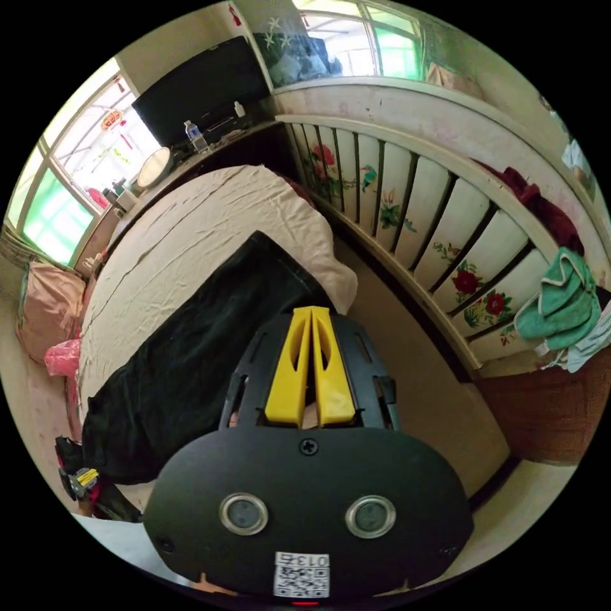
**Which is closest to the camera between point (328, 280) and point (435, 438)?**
Point (328, 280)

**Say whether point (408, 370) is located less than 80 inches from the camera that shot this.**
Yep

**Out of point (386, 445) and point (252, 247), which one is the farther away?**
Point (252, 247)

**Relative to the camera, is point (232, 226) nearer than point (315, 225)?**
Nope

